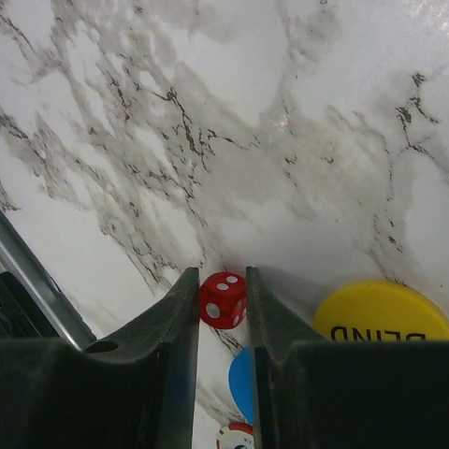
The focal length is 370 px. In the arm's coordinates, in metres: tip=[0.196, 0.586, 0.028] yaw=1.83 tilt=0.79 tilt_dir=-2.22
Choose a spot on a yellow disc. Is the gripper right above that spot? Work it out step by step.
Yellow disc: pixel (375, 311)
Going straight down, the gripper lands at: (225, 274)
Error right in the image ≈ 0.057 m
Error up in the image ≈ -0.003 m
Image right, in the arm's axes = (cos(yaw), sin(yaw)) = (cos(1.83), sin(1.83)) = (-0.256, 0.967)
Image up, in the arm's axes = (-sin(yaw), cos(yaw)) = (-0.967, -0.256)
Move = error right * image right + error up * image up = 0.057 * (-0.256, 0.967) + (-0.003) * (-0.967, -0.256) = (-0.012, 0.056) m
New position = tip + move = (0.196, 0.586) + (-0.012, 0.056) = (0.184, 0.642) m
Distance to move = sqrt((-0.012)^2 + 0.056^2) = 0.057 m
Lined up (within 0.02 m)? 0.057 >= 0.02, so no
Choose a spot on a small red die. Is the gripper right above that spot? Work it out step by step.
Small red die: pixel (224, 289)
Going straight down, the gripper lands at: (225, 274)
Error right in the image ≈ 0.002 m
Error up in the image ≈ -0.005 m
Image right, in the arm's axes = (cos(yaw), sin(yaw)) = (cos(1.83), sin(1.83)) = (-0.256, 0.967)
Image up, in the arm's axes = (-sin(yaw), cos(yaw)) = (-0.967, -0.256)
Move = error right * image right + error up * image up = 0.002 * (-0.256, 0.967) + (-0.005) * (-0.967, -0.256) = (0.004, 0.003) m
New position = tip + move = (0.196, 0.586) + (0.004, 0.003) = (0.200, 0.589) m
Distance to move = sqrt(0.004^2 + 0.003^2) = 0.005 m
Lined up (within 0.02 m)? 0.005 < 0.02, so yes
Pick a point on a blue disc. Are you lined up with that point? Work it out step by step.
Blue disc: pixel (240, 369)
Going straight down, the gripper lands at: (225, 274)
Error right in the image ≈ 0.003 m
Error up in the image ≈ -0.047 m
Image right, in the arm's axes = (cos(yaw), sin(yaw)) = (cos(1.83), sin(1.83)) = (-0.256, 0.967)
Image up, in the arm's axes = (-sin(yaw), cos(yaw)) = (-0.967, -0.256)
Move = error right * image right + error up * image up = 0.003 * (-0.256, 0.967) + (-0.047) * (-0.967, -0.256) = (0.045, 0.015) m
New position = tip + move = (0.196, 0.586) + (0.045, 0.015) = (0.241, 0.601) m
Distance to move = sqrt(0.045^2 + 0.015^2) = 0.047 m
Lined up (within 0.02 m)? 0.047 >= 0.02, so no
